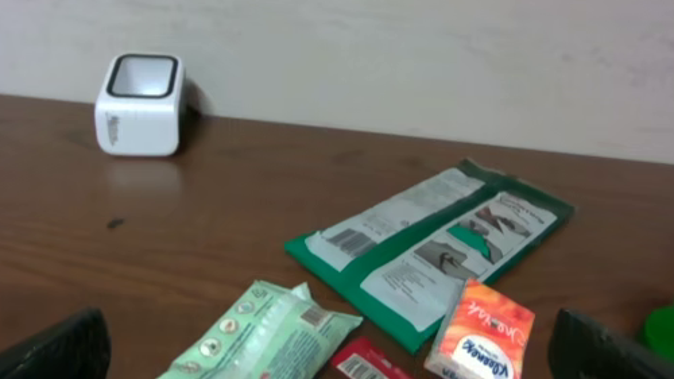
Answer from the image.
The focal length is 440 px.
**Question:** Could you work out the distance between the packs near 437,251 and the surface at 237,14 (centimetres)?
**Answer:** About 39.0 cm, straight-line.

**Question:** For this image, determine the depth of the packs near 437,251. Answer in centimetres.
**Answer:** 37.4 cm or so.

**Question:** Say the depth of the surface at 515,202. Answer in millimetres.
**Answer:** That's 467 mm.

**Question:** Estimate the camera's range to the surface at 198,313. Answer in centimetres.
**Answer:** 31.0 cm from the camera.

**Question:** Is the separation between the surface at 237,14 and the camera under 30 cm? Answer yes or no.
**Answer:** No

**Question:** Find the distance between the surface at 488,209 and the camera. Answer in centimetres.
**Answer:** Looks like 44.6 cm.

